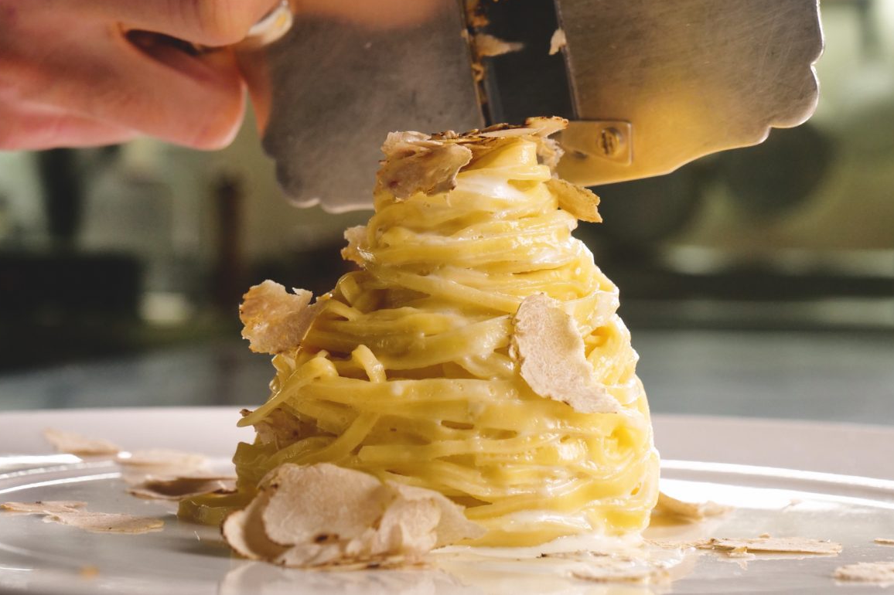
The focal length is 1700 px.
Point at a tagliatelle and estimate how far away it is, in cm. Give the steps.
Location: (461, 356)
Opposite edges: (425, 135), (493, 544)
Span in pixels = sqrt((493 - 425)**2 + (544 - 135)**2) = 415 px
Physical span ~ 7.8 cm
Distance from the camera = focal length * physical span / span in pixels = 1700 * 7.8 / 415 = 32.0 cm
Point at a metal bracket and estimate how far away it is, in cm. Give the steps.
Location: (598, 141)
Opposite edges: (556, 138), (631, 143)
Span in pixels = sqrt((631 - 556)**2 + (143 - 138)**2) = 75 px
Physical span ~ 1.5 cm
Distance from the camera = focal length * physical span / span in pixels = 1700 * 1.5 / 75 = 34.0 cm
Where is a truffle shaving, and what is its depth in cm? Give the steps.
Location: (343, 519)
Opposite edges: (226, 519), (484, 530)
Span in pixels = sqrt((484 - 226)**2 + (530 - 519)**2) = 258 px
Physical span ~ 4.2 cm
Distance from the camera = focal length * physical span / span in pixels = 1700 * 4.2 / 258 = 27.7 cm
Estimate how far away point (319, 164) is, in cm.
37.8
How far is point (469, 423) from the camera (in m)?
0.310
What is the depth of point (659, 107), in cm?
33.5
